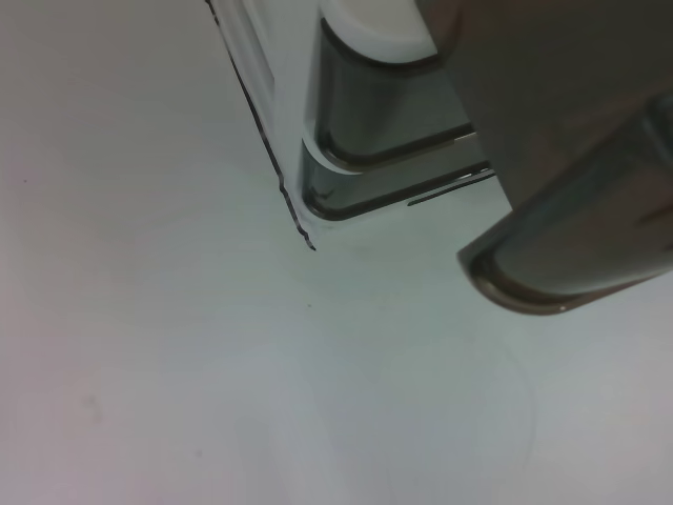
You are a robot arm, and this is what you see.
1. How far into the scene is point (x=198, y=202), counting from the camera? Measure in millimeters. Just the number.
352
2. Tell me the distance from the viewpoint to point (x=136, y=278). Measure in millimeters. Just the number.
352
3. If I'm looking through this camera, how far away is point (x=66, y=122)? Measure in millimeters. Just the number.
357
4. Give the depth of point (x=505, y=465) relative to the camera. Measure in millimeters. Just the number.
339
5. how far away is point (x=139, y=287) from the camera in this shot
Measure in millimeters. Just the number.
352
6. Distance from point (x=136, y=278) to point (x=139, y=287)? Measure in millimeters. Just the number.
5
